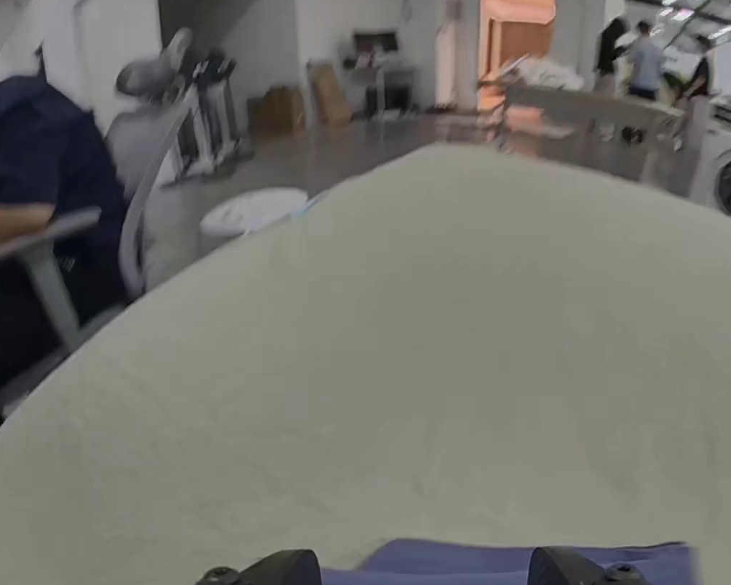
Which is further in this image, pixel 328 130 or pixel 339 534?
pixel 328 130

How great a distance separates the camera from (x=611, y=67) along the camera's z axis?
4.072 metres

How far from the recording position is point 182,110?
38.89 inches

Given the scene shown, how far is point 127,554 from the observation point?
8.59 inches

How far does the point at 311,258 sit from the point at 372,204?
0.696 ft

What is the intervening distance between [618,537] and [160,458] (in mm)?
346

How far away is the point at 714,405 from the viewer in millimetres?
266

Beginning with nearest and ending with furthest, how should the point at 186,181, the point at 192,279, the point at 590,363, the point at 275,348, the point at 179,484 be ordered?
the point at 179,484 < the point at 590,363 < the point at 275,348 < the point at 192,279 < the point at 186,181

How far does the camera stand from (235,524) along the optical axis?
0.777 ft

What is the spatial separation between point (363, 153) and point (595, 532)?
406.1cm

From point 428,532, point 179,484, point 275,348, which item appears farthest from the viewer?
point 275,348

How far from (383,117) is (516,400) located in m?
5.879

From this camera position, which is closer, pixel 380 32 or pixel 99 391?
pixel 99 391

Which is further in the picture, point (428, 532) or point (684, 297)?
point (684, 297)

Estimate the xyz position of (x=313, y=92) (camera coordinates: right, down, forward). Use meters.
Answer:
(-0.741, -2.670, 5.099)

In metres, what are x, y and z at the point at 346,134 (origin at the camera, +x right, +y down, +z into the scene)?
(-0.284, -2.011, 5.010)

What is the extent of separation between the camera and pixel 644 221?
63.1 centimetres

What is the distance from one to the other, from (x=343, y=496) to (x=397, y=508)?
1.50 inches

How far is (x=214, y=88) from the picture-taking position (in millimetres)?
3619

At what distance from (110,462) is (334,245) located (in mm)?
396

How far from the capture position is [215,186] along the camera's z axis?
358.5 cm

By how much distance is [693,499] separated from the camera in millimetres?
198

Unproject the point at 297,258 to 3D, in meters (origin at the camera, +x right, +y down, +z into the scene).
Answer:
(-0.092, -0.047, 0.556)
